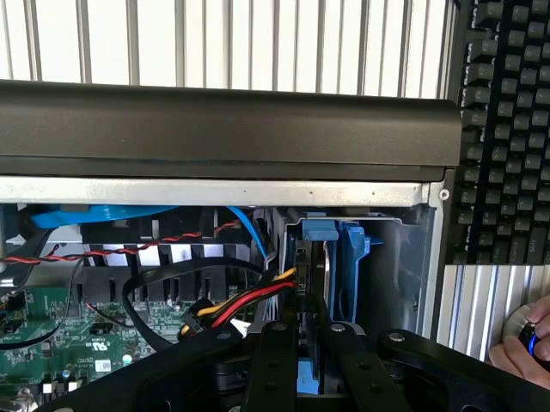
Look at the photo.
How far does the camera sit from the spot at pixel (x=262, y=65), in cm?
30.1 centimetres, roughly.

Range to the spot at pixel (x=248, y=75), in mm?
Depth: 301 millimetres.

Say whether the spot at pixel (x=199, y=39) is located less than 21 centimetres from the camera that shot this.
no

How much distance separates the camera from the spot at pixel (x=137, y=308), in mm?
303 millimetres from the camera.

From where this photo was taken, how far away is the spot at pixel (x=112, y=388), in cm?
Roughly 7.6 centimetres from the viewpoint.

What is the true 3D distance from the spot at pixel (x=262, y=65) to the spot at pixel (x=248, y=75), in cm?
I get 1.5 centimetres.

